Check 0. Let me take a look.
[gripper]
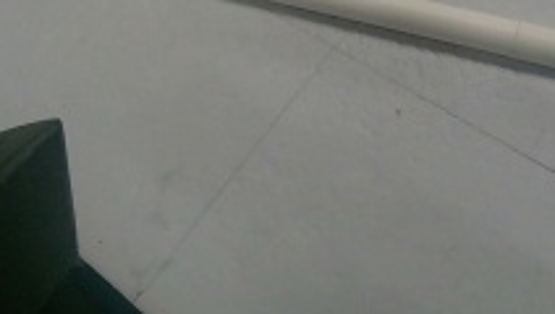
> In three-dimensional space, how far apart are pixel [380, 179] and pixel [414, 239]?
2.2 cm.
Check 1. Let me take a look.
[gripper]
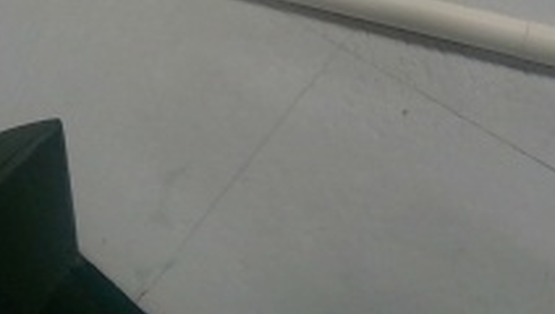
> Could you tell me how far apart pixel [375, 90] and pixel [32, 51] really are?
13.4 cm.
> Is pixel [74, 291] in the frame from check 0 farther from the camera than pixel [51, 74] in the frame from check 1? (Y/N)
N.
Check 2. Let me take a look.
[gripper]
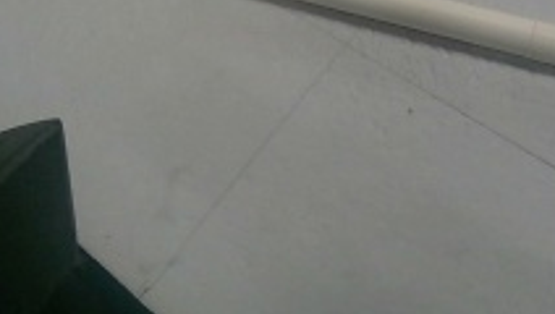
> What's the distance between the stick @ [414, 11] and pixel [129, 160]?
11.2 cm.
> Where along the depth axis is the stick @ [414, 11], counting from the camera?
19.2 cm.
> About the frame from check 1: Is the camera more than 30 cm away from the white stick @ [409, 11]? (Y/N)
N.
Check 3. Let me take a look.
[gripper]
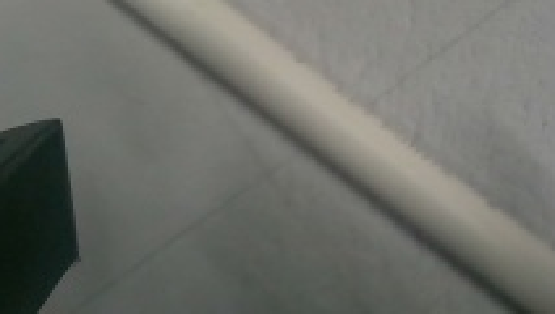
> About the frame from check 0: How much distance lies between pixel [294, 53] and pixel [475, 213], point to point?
8.4 cm.
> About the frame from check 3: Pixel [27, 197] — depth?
7.9 cm.
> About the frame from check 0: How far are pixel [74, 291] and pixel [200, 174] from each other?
5.4 cm.
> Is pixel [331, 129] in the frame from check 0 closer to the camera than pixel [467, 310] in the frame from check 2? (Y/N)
N.
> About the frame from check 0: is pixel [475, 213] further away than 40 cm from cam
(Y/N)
N.
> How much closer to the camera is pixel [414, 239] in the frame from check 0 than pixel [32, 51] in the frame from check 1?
4.5 cm.
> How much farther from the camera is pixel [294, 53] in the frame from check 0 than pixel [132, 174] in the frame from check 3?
8.0 cm.
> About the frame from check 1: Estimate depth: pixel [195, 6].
21.9 cm.
